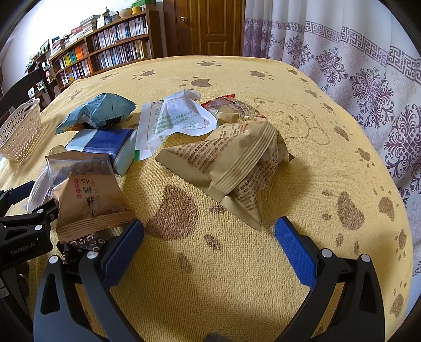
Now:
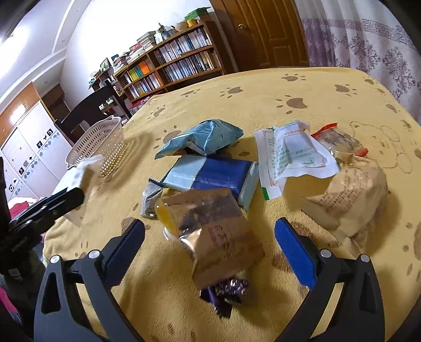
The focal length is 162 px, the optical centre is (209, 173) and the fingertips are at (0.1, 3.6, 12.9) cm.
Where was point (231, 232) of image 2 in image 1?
[97, 187]
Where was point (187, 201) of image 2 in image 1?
[64, 159]
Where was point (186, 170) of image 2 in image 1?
[78, 142]
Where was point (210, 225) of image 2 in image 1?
[77, 178]
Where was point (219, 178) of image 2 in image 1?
[102, 146]
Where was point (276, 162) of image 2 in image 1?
[156, 128]
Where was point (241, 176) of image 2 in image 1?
[120, 143]
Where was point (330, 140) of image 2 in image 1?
[219, 106]
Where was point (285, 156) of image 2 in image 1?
[165, 121]
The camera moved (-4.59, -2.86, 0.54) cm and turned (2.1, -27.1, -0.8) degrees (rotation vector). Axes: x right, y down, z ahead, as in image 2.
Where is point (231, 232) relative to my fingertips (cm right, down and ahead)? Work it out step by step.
Match in image 1: (97, 187)
Lens distortion: too large to triangulate
Estimated depth ≈ 11.7 cm
Right of the camera ≈ 1.7 cm
Down from the camera ≈ 4.5 cm
From the fingertips = (right, down, depth) - fingertips = (1.7, 4.5, 11.7) - (0.1, 3.6, 12.9) = (1.6, 0.9, -1.2) cm
If I closed now, would that point be between the fingertips? yes
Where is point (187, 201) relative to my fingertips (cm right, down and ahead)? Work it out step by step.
Match in image 1: (64, 159)
Lens distortion: too large to triangulate
Estimated depth ≈ 13.1 cm
Right of the camera = (x - centre x) × depth / focal length = (187 - 209) × 13.1 / 162 = -1.8 cm
Down from the camera = (y - centre y) × depth / focal length = (201 - 173) × 13.1 / 162 = 2.3 cm
From the fingertips = (right, down, depth) - fingertips = (-1.8, 2.3, 13.1) - (0.1, 3.6, 12.9) = (-1.9, -1.3, 0.2) cm
If I closed now, would that point be between the fingertips? maybe
